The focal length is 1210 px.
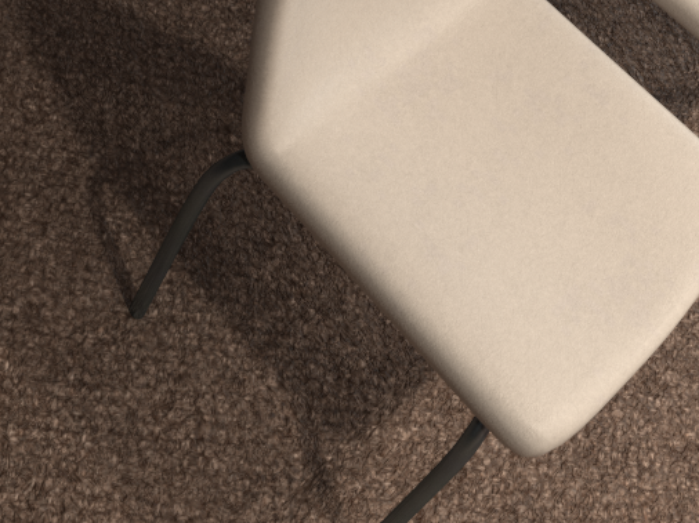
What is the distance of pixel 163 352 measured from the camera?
5.36 feet

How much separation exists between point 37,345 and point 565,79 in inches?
29.1

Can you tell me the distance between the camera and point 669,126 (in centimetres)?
140

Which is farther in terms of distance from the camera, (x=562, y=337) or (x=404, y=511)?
(x=404, y=511)

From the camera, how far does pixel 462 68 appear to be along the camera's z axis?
4.52 feet

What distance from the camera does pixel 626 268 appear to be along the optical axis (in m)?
1.33

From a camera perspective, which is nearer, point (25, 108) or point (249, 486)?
point (249, 486)

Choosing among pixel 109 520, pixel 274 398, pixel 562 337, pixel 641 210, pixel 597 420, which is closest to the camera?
pixel 562 337

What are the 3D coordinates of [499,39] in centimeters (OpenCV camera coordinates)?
(18, -26, 140)

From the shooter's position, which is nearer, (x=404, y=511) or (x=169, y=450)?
(x=404, y=511)

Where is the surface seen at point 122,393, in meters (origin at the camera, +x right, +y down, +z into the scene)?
(-0.28, 0.16, 1.60)

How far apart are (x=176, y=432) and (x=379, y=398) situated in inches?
10.7

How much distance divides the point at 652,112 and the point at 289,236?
0.57m

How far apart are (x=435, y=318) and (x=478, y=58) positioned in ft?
1.10

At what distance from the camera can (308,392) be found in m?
1.67

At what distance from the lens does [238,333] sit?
167cm

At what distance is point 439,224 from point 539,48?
0.90 ft

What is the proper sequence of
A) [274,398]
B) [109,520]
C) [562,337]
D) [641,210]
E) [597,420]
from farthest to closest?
[597,420], [274,398], [109,520], [641,210], [562,337]

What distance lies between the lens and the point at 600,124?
139 centimetres

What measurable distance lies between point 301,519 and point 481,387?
1.55 feet

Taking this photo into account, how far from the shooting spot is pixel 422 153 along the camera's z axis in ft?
4.32

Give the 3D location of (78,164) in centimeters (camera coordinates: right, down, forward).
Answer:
(-38, -13, 170)

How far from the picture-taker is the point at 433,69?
1.37m
